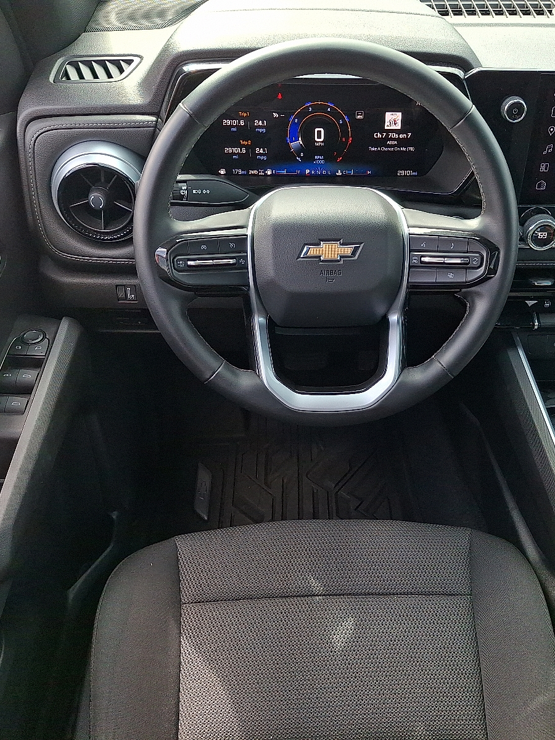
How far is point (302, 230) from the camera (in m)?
0.660
